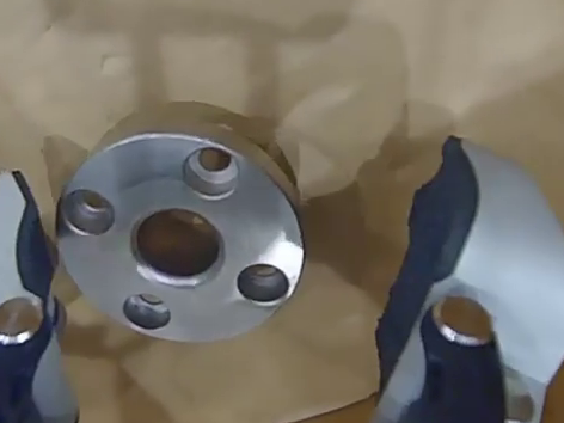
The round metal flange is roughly 4.8 cm across.
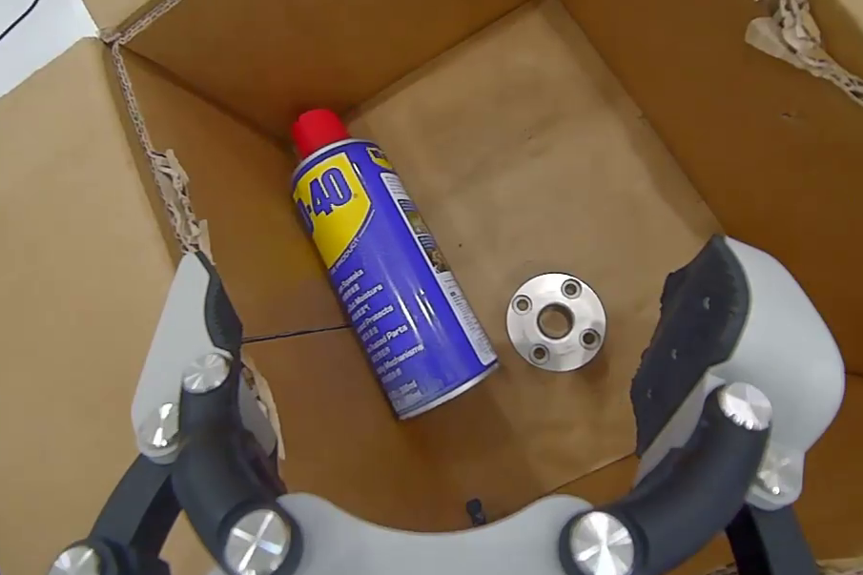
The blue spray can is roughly 6.2 cm across.
